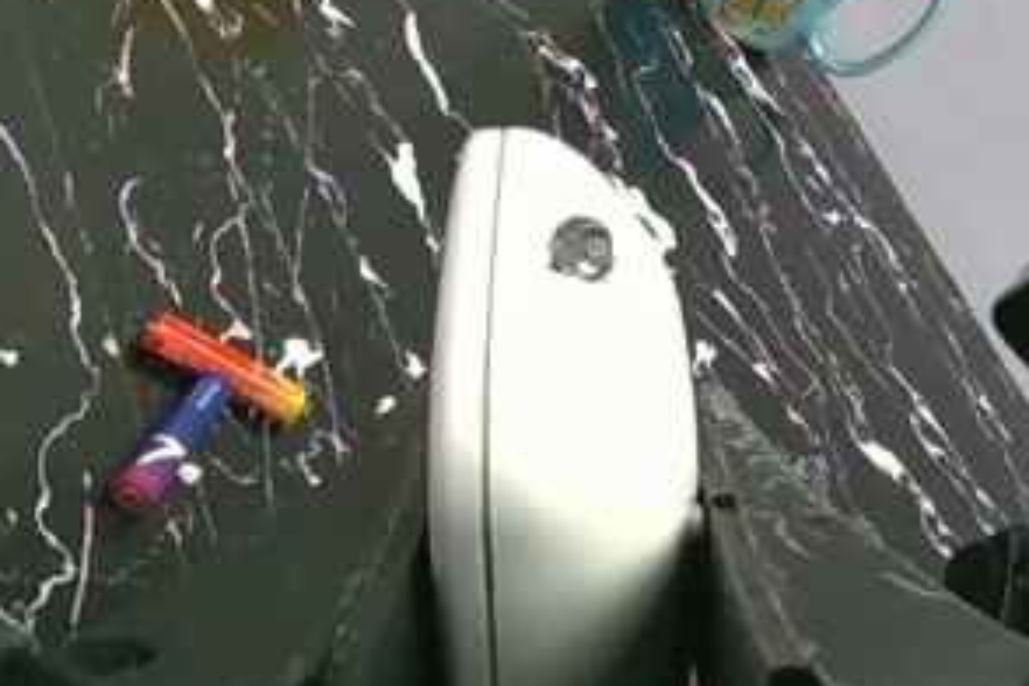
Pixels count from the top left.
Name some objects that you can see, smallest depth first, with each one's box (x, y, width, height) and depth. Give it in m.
1. purple battery: [108, 374, 126, 144], 0.302 m
2. orange battery: [140, 312, 172, 112], 0.333 m

